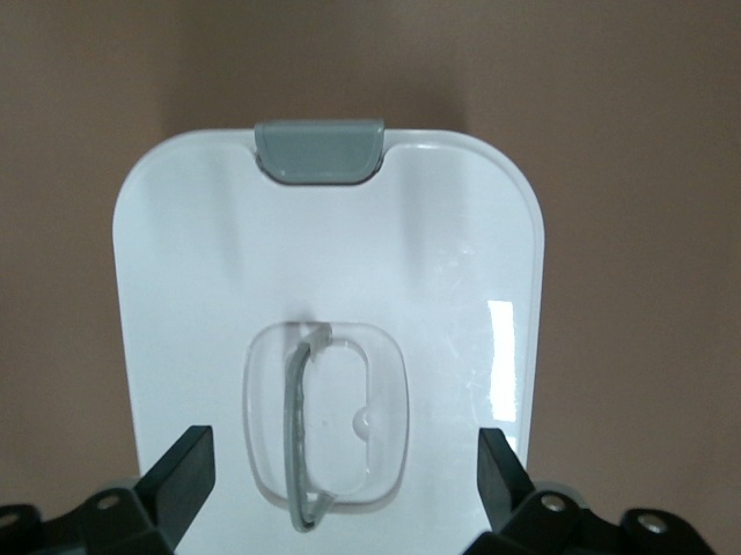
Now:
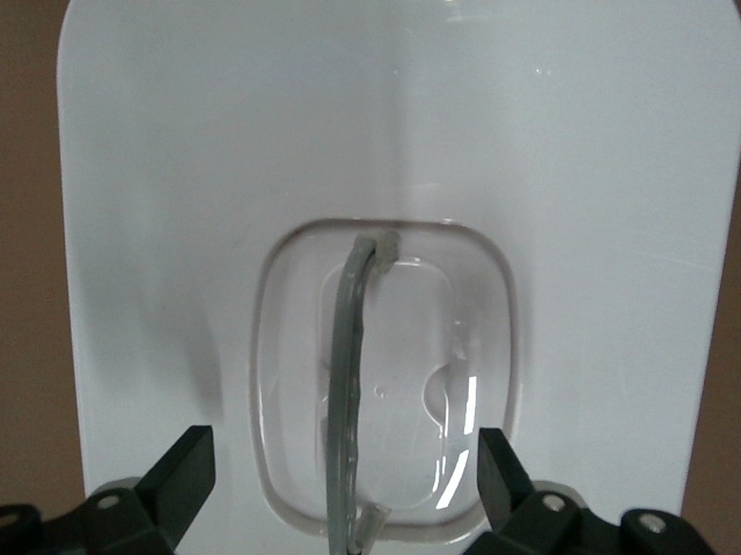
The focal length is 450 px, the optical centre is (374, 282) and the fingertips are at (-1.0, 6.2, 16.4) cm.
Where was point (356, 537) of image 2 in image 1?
[310, 511]
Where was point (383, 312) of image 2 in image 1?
[323, 376]
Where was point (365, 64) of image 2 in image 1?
[307, 226]
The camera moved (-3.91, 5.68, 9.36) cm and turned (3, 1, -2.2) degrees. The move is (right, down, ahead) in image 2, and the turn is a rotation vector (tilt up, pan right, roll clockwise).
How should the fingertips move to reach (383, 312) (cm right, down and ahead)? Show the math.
In image 1: (323, 376)
Lens distortion: small
Without the rotation = (323, 376) rotated by (-3, -1, 2.2) degrees = (310, 399)
Parallax in y = 399 - 312 = 87 px
Pixels from centre = 399 - 282 = 117 px
Depth = (focal length · move down - pixels from centre · move ahead) / parallax = (450 · 5.68 - 117 · 9.36) / 87 = (2556 - 1095.12) / 87 = 1460.88 / 87 = 16.8 cm
Right of the camera = (x - centre x) · depth / focal length = (383 - 374) · 16.8 / 450 = 0.3 cm
Down from the camera = (y - centre y) · depth / focal length = (312 - 282) · 16.8 / 450 = 1.1 cm
Offset = (right, down, depth) - fingertips = (0.3, 1.1, 16.8) - (-1.0, 6.2, 16.4) = (1.3, -5.1, 0.4) cm
Between the fingers? no
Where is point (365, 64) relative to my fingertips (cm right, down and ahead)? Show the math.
In image 1: (307, 226)
Lens distortion: small
Without the rotation = (307, 226) rotated by (-3, -1, 2.2) degrees = (301, 247)
Parallax in y = 247 - 64 = 183 px
Pixels from centre = 247 - 282 = -35 px
Depth = (focal length · move down - pixels from centre · move ahead) / parallax = (450 · 5.68 - (-35) · 9.36) / 183 = (2556 - (-327.6)) / 183 = 2883.6 / 183 = 15.8 cm
Right of the camera = (x - centre x) · depth / focal length = (365 - 374) · 15.8 / 450 = -0.3 cm
Down from the camera = (y - centre y) · depth / focal length = (64 - 282) · 15.8 / 450 = -7.7 cm
Offset = (right, down, depth) - fingertips = (-0.3, -7.7, 15.8) - (-1.0, 6.2, 16.4) = (0.7, -13.9, -0.6) cm
Between the fingers? no
